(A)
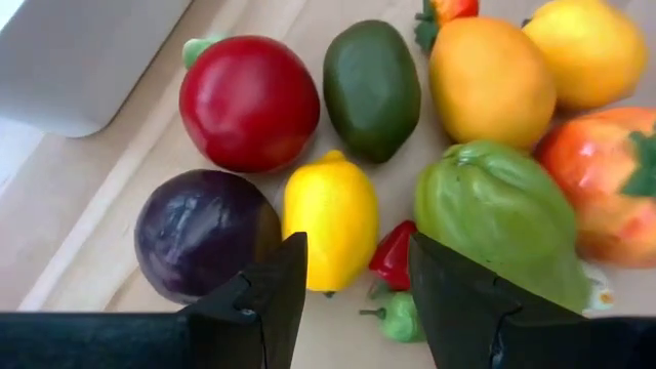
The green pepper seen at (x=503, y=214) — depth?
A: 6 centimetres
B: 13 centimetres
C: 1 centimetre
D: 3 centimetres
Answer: B: 13 centimetres
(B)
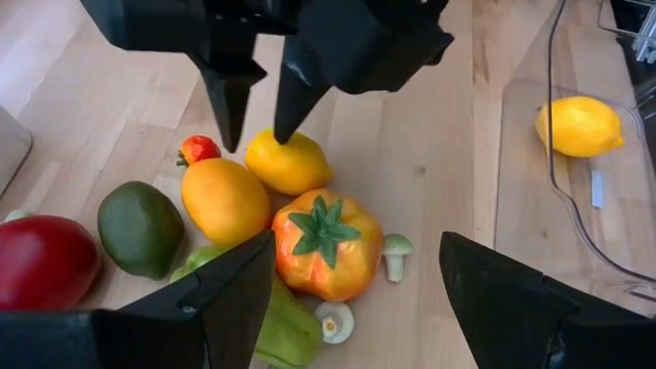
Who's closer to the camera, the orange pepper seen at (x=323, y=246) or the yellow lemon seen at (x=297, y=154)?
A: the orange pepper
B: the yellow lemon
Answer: A: the orange pepper
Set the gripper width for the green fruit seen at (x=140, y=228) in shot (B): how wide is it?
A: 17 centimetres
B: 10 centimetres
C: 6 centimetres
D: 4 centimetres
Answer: C: 6 centimetres
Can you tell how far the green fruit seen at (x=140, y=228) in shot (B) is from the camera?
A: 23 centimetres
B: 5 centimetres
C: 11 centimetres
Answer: A: 23 centimetres
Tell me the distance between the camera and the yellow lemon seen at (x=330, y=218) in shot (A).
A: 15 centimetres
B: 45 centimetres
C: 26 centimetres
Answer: A: 15 centimetres
